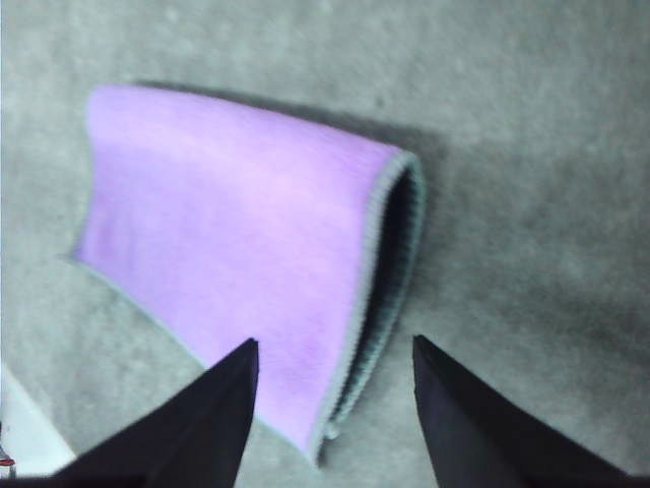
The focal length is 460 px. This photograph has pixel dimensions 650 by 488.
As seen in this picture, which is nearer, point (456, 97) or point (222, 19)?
point (456, 97)

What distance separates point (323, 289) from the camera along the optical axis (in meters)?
0.176

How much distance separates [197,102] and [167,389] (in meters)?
0.157

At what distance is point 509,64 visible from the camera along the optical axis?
0.147m

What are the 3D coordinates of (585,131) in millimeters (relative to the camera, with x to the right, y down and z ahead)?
(72, -32, 132)

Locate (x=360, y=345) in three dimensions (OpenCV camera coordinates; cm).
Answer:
(1.0, 3.8, 17.0)

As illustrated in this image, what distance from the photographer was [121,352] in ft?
0.958

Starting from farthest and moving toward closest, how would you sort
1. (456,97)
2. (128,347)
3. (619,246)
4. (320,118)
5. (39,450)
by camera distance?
(39,450) → (128,347) → (320,118) → (456,97) → (619,246)

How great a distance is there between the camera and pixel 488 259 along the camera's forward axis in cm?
14.7

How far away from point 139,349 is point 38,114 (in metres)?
0.262

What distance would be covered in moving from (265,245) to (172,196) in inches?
3.04

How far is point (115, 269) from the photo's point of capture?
28.6cm

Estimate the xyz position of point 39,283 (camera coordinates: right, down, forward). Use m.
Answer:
(-0.245, 0.034, 0.384)

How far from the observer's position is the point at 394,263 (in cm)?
16.5

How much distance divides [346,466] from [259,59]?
18.6cm

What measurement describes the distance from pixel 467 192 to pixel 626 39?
0.196ft

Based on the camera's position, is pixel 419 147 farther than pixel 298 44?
No

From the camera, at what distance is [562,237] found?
0.439ft

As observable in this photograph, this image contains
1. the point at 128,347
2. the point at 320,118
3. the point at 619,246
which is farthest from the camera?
the point at 128,347

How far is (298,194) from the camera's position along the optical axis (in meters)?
0.181

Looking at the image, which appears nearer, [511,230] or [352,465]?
[511,230]

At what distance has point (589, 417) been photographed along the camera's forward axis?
4.99 inches

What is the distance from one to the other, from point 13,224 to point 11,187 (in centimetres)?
3.8
